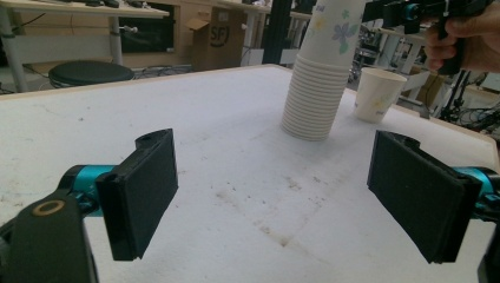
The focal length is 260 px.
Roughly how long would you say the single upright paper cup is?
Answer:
4 in
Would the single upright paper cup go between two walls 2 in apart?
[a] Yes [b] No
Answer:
b
